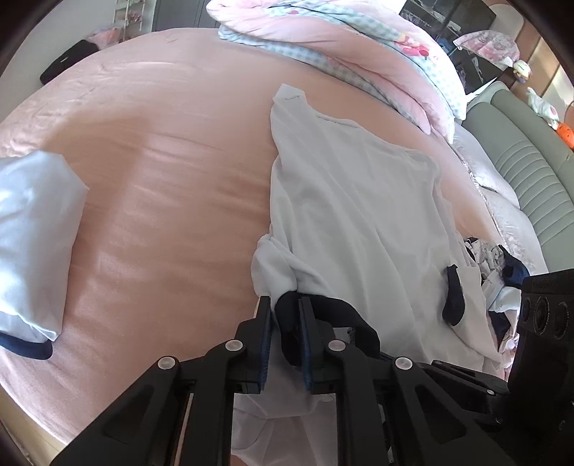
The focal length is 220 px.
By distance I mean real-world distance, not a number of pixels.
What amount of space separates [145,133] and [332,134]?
0.251 metres

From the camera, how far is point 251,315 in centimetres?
14.0

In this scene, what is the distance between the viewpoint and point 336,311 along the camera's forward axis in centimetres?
11.5

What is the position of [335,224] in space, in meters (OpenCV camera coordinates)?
(0.040, -0.016, 0.168)

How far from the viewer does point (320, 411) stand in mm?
111

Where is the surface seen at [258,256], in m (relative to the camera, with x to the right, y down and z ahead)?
(-0.016, 0.007, 0.137)

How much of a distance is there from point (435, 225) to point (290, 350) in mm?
260

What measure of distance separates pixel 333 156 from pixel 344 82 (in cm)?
53.9

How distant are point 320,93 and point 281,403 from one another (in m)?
0.529

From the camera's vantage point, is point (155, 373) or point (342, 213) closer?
point (155, 373)

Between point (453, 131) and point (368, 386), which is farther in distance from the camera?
point (453, 131)

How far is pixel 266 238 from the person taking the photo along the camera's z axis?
0.494 ft

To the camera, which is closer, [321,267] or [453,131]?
[321,267]

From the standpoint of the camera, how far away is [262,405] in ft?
0.334

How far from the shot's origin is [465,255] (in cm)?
23.5

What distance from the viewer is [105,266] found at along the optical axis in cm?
12.0

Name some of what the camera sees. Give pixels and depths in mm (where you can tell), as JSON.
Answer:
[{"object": "white shirt", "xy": [358, 200], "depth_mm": 216}, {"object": "pink bed", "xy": [161, 172], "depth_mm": 175}, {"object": "dark collar", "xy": [323, 315]}, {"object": "green sofa", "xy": [530, 165]}, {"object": "heaped quilt", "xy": [358, 39]}, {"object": "folded pale-blue garment", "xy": [32, 236]}]

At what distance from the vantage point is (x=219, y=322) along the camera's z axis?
0.131 metres
